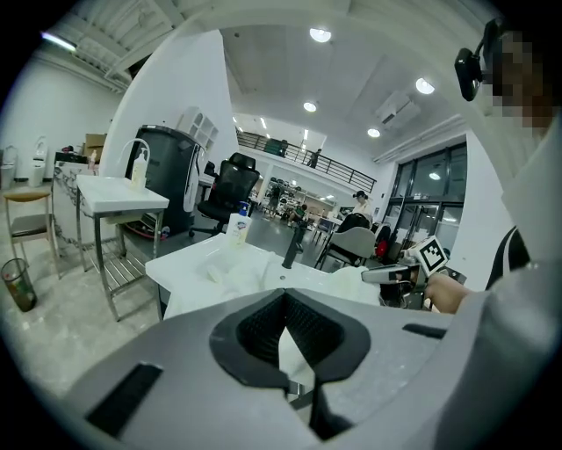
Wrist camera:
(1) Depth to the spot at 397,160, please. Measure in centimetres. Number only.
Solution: 443.6
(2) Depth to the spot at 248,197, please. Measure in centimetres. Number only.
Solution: 172.9
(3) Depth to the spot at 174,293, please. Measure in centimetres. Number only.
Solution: 22.3
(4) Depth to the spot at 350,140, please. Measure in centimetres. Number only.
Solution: 556.3
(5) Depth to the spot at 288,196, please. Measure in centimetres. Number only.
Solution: 613.4
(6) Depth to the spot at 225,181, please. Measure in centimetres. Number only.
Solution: 156.7
